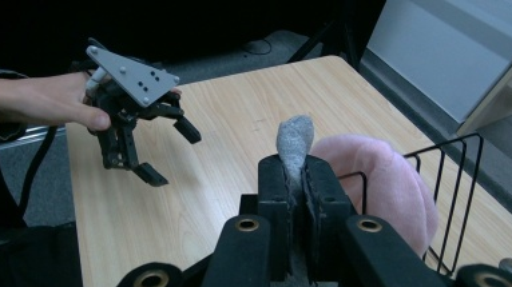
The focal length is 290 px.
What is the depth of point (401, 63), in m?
1.596
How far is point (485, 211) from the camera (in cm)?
45.5
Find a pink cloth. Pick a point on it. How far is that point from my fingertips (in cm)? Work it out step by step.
Where the fingertips would meet: at (289, 177), depth: about 11.2 cm
Pink cloth: at (400, 202), depth: about 23.6 cm
Ahead = object depth - fingertip depth = 23.6 - 11.2 = 12.4 cm
Right of the fingertips: about 10.0 cm
Down from the fingertips: about 2.8 cm
Distance = sqrt(ahead^2 + right^2 + down^2) = sqrt(12.4^2 + 10.0^2 + 2.8^2) = 16.2 cm
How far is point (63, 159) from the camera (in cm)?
119.0
